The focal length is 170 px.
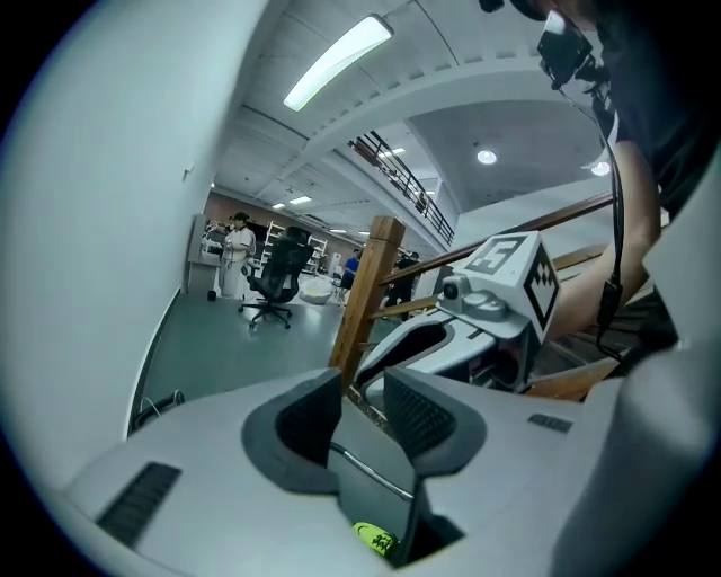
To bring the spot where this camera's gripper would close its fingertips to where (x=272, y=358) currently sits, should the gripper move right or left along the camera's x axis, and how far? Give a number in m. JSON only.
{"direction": "left", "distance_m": 0.748}

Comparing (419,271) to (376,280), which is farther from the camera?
(376,280)

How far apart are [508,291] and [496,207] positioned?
8.043 ft

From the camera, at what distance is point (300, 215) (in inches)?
213.39

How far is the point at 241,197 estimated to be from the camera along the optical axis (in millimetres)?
4444

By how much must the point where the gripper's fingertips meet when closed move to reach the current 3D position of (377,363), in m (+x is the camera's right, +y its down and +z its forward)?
(0.007, 0.011, 0.029)

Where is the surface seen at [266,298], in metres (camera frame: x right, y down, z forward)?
(-1.015, 0.099, 1.706)

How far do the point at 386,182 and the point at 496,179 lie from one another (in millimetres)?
3950

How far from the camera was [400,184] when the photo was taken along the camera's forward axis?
3828mm

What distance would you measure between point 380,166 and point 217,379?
4.111 metres

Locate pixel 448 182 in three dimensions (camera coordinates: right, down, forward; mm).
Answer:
(3024, -3660, 4872)

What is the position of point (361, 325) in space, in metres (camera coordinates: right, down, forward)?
(0.005, 0.215, 0.995)

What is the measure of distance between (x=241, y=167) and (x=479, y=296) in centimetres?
487.8

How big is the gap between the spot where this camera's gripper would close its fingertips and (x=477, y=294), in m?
0.106

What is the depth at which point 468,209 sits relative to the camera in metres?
6.053

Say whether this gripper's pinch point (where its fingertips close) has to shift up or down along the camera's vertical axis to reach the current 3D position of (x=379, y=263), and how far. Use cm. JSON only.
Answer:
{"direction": "up", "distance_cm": 19.8}

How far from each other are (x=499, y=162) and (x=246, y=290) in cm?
655.6

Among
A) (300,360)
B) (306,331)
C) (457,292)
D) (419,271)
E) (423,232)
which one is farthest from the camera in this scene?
(423,232)

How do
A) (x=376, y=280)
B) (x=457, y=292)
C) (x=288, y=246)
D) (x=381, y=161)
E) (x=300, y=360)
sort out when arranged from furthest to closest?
1. (x=381, y=161)
2. (x=288, y=246)
3. (x=300, y=360)
4. (x=376, y=280)
5. (x=457, y=292)

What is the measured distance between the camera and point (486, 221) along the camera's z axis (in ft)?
5.787

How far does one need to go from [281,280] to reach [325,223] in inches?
170.47

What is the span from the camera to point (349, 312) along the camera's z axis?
1038 millimetres

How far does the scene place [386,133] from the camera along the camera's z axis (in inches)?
125.26

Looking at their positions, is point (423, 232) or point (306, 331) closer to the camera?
point (306, 331)

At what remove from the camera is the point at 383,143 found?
2.898 m

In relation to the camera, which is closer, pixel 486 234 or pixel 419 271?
pixel 419 271

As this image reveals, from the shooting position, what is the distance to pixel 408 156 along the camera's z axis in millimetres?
3935
